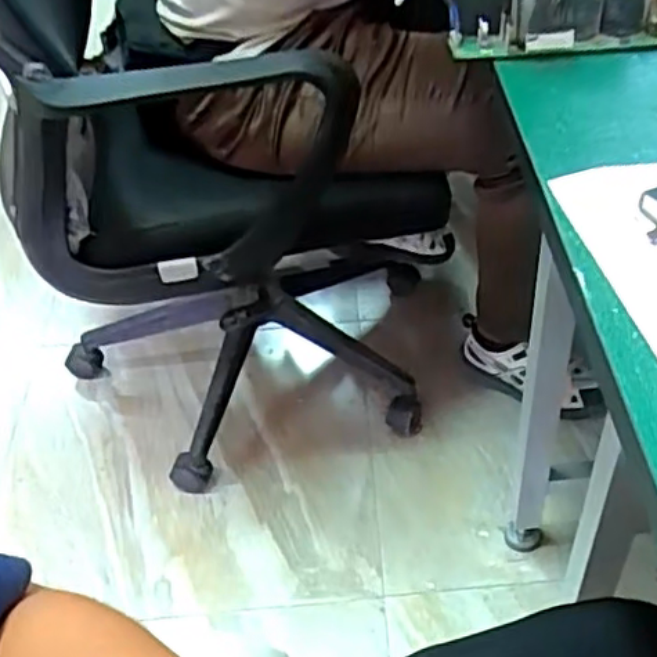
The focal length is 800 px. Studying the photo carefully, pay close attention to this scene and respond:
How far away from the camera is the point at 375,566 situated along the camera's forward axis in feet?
3.728

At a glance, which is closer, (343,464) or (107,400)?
(343,464)

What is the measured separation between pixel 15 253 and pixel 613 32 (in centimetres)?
154.5

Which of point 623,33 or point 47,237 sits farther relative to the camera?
point 47,237

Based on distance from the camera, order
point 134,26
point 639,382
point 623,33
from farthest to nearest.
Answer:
1. point 134,26
2. point 623,33
3. point 639,382

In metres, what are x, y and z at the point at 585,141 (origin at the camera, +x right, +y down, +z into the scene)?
(0.154, -0.108, 0.484)

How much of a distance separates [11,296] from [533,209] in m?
1.179

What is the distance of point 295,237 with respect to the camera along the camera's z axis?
3.408 feet

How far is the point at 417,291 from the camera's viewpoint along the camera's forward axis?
1.670 m

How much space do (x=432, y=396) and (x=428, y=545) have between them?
0.332 meters

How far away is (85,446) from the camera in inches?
55.79

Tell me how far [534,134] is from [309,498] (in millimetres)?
881

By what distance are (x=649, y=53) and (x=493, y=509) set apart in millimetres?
759

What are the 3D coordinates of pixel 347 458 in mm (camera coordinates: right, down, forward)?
(34, 219, 1308)

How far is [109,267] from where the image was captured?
1.017 meters

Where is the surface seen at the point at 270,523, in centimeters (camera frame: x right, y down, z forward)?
(-8.9, 30.8, 122.7)

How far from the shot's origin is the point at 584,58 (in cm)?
57.8

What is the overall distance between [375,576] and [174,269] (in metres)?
0.508

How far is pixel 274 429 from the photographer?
1.373m

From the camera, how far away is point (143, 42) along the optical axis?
113.7 centimetres

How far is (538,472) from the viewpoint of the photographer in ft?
3.367

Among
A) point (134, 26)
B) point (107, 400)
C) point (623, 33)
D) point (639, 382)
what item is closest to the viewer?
point (639, 382)

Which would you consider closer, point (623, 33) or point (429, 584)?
point (623, 33)
